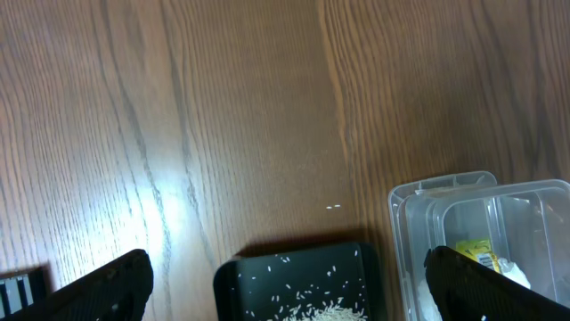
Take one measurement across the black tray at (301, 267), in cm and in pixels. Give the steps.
Actual size ≈ 20.7 cm
Edges: (214, 282), (379, 281)
Size in pixels = √((379 - 214)² + (282 - 281)²) = 165 px
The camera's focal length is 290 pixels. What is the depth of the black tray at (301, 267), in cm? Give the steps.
Depth = focal length · actual size / size in pixels = 290 · 20.7 / 165 = 36.4 cm
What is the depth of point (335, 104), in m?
0.367
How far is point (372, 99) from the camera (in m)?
0.369
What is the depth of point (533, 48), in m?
0.379
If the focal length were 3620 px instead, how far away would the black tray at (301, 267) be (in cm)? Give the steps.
Depth = focal length · actual size / size in pixels = 3620 · 20.7 / 165 = 454.1 cm
